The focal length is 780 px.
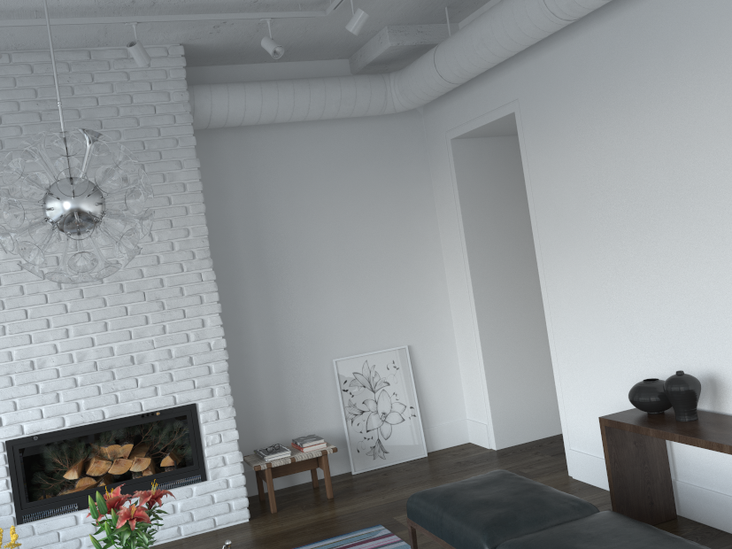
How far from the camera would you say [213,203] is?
19.1 feet

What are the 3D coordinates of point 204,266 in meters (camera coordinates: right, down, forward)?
(-1.07, -0.06, 5.20)

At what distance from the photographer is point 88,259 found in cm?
264

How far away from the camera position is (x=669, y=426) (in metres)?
3.77

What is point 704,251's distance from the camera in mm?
3866

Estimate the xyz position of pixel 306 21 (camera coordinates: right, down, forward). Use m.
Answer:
(-0.39, -1.67, 5.14)

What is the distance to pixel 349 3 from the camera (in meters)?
4.90

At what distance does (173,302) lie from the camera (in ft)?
16.8

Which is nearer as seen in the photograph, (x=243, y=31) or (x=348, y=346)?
(x=243, y=31)

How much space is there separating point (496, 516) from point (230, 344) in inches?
118

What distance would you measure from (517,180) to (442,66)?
4.89 ft

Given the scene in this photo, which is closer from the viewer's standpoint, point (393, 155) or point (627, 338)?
point (627, 338)

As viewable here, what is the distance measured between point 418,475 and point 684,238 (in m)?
2.73

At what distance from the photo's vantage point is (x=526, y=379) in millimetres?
6268

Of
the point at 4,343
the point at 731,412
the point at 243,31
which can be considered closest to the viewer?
the point at 731,412

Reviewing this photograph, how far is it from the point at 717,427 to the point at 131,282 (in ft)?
11.4

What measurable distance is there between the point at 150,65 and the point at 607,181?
9.83 feet

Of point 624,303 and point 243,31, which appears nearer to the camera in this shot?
point 624,303

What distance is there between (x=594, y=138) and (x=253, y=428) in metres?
3.20

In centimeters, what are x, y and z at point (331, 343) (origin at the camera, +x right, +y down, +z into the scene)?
(-27, 53, 612)

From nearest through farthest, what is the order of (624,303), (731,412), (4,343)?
(731,412) → (624,303) → (4,343)

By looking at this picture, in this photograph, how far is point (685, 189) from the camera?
154 inches

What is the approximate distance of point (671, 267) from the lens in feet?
13.4
